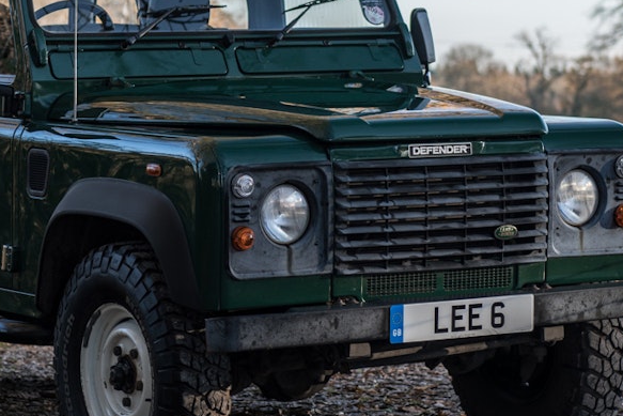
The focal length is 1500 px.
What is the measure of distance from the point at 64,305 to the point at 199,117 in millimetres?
918

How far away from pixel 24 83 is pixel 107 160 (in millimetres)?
800

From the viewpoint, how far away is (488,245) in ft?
19.0

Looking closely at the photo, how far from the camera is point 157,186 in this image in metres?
5.34

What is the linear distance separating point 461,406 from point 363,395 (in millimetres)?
615

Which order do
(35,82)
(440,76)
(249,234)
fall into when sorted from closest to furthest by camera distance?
1. (249,234)
2. (35,82)
3. (440,76)

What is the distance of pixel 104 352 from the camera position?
5.79 metres

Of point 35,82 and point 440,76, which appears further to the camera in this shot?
point 440,76

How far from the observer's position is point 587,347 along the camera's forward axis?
6398mm

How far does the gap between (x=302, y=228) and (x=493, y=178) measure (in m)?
0.83

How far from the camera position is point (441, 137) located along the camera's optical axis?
5.59 m

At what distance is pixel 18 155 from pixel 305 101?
3.91ft

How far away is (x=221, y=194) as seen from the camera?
5133 millimetres

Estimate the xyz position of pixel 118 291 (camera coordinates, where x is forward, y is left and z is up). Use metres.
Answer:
(5.56, 0.72, -0.31)

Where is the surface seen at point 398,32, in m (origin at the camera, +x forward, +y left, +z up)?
(7.06, -0.41, 0.82)

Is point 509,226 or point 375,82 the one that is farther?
point 375,82

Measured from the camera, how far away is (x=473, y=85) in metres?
54.1

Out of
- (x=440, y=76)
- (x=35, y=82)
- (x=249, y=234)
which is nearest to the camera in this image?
(x=249, y=234)

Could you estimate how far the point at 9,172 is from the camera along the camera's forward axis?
20.1ft

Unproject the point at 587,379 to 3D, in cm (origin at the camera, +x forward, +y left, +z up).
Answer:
(640, -114, -70)

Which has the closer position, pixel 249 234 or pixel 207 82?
pixel 249 234

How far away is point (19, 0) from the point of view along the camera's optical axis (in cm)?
623

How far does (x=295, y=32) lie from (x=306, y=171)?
160 cm
